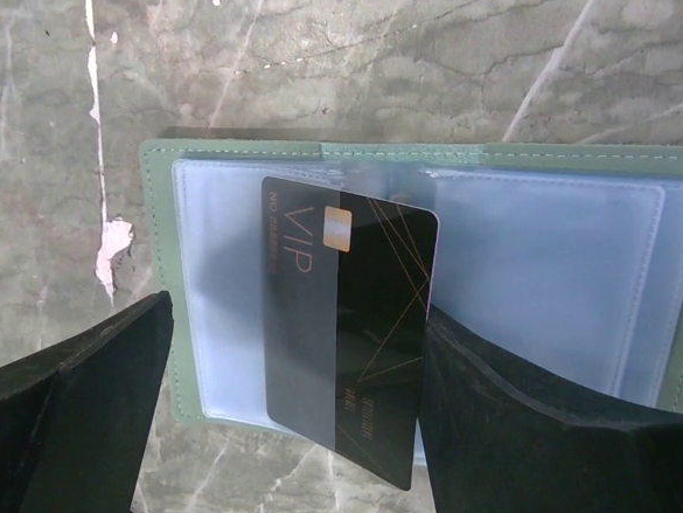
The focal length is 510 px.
Question: tcp to the black card at (348,242) along the approach axis, how far
Answer: 8 mm

Question: How far is the black card at (348,242) displaced sideways from the gripper fingers?
Answer: right by 18 mm

